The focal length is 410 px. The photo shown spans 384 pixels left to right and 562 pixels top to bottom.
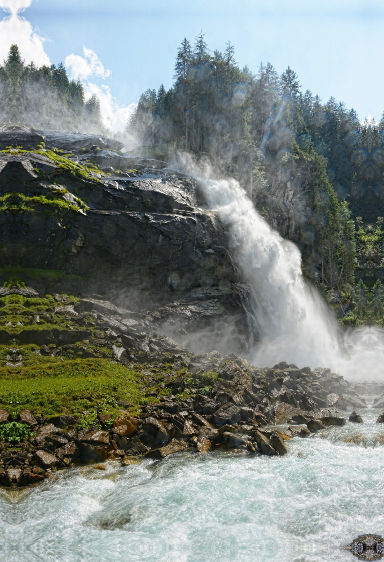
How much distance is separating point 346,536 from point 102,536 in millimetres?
5078

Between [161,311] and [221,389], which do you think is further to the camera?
[161,311]

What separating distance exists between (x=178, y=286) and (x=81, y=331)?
37.1 ft

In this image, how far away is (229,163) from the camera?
50500 millimetres

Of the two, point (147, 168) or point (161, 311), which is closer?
point (161, 311)

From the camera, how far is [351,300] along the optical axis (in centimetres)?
5259

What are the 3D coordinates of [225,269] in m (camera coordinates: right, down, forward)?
(2.68, -0.93, 33.34)

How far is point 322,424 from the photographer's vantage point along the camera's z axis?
15836 mm

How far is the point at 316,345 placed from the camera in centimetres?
3447

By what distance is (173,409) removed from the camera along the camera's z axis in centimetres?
1557

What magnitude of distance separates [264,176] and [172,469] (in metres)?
44.3

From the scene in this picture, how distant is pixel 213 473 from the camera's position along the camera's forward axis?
38.0 feet

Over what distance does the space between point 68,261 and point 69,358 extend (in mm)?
11449

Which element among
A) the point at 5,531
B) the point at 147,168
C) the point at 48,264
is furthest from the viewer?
the point at 147,168

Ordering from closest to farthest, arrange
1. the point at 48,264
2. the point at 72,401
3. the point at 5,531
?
the point at 5,531
the point at 72,401
the point at 48,264

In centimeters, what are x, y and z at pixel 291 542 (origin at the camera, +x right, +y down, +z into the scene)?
(203, 530, 834)

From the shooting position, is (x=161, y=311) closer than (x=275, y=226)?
Yes

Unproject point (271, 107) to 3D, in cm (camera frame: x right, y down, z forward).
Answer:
(1176, -2565, 6091)

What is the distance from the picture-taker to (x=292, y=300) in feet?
119

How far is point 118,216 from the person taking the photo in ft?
104

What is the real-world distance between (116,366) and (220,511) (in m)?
11.2

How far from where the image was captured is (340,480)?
10.7 m

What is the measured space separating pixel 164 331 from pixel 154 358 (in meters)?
6.09
